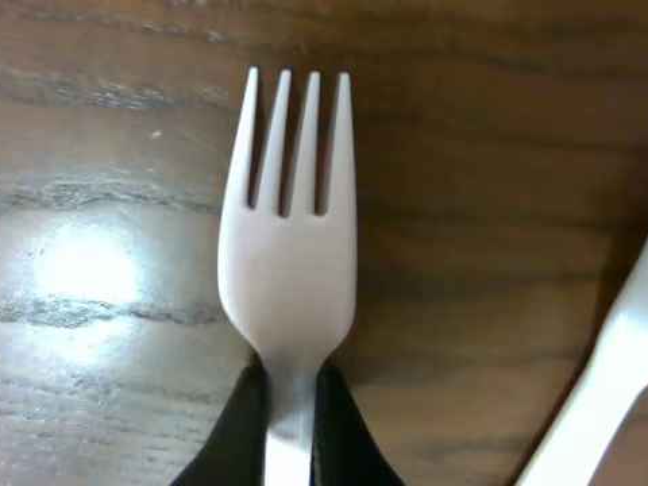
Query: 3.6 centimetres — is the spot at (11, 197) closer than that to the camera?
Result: no
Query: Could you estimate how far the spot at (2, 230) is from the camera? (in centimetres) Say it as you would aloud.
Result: eight centimetres
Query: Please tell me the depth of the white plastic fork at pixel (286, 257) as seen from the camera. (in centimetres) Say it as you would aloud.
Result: nine centimetres
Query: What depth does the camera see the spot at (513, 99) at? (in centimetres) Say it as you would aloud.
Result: eight centimetres
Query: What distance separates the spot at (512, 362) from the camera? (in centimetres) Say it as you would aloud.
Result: ten centimetres
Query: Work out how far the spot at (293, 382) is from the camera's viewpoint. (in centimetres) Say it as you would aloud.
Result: nine centimetres
